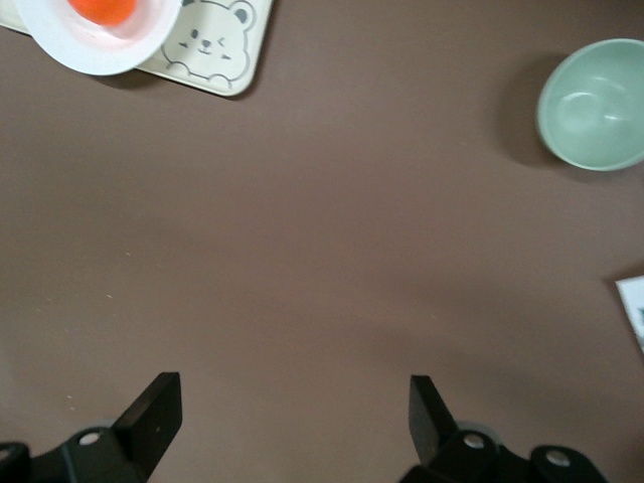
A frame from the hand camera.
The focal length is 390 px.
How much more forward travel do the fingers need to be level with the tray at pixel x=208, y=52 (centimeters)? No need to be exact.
34 centimeters
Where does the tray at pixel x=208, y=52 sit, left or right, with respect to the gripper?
Left
